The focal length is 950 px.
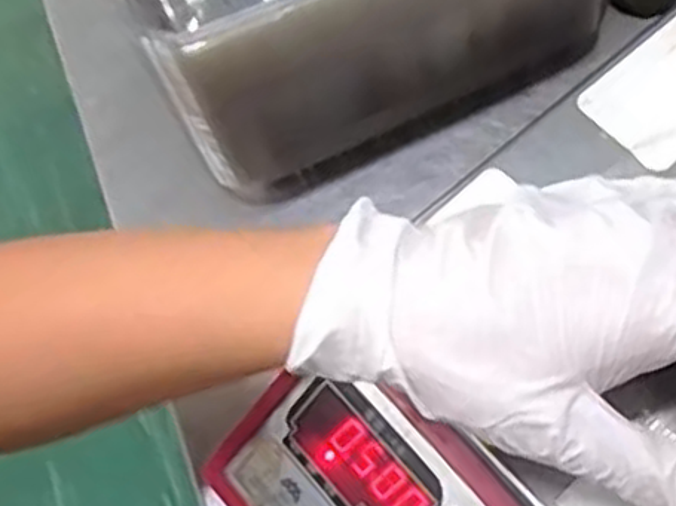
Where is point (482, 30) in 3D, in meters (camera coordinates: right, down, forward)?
(0.073, -0.111, 0.461)

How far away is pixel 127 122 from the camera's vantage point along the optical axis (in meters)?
0.54

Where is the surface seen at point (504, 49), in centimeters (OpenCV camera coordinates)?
(8.8, -10.6, 48.3)

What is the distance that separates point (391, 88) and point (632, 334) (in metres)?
0.22

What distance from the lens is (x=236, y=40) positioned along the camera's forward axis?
401 mm

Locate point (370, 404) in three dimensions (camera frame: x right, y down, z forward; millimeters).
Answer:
(16, 61, 392)

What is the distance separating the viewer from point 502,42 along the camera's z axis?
0.48 m

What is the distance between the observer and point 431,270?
303mm

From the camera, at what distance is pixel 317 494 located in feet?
1.33

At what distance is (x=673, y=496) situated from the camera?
11.46 inches

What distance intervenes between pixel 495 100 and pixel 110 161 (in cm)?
21.6

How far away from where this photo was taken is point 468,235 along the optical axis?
12.19 inches

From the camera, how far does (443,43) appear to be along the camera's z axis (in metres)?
0.46

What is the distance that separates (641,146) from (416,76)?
0.13 meters

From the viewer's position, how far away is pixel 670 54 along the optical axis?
396 mm

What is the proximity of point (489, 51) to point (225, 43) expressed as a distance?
0.15 metres
